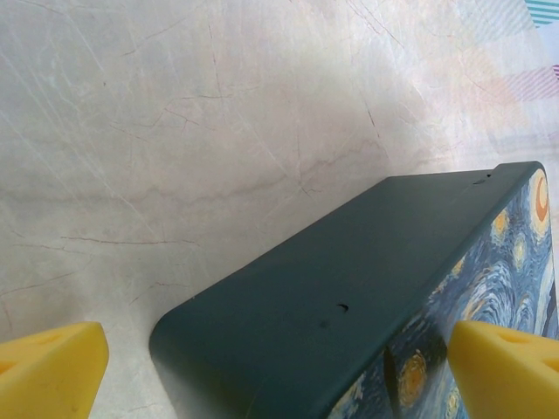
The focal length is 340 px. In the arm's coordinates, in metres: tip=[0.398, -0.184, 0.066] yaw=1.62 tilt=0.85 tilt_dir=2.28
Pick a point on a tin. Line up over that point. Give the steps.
Tin: at (349, 288)
Spot straight below the gripper: (277, 340)
Gap right in the image ~ 0.020 m
Gap up in the image ~ 0.013 m
Image right, in the arm's axes = (cos(yaw), sin(yaw)) = (cos(1.62), sin(1.62)) = (-0.049, 0.999)
Image up, in the arm's axes = (-sin(yaw), cos(yaw)) = (-0.999, -0.049)
Move = gap right * image right + gap up * image up = 0.020 * (-0.049, 0.999) + 0.013 * (-0.999, -0.049) = (-0.014, 0.019) m
Target = tip + move = (0.398, -0.184) + (-0.014, 0.019) = (0.384, -0.165) m
Distance to move = sqrt((-0.014)**2 + 0.019**2) = 0.024 m
Lined up before moving (within 0.02 m)? 0.024 >= 0.02, so no
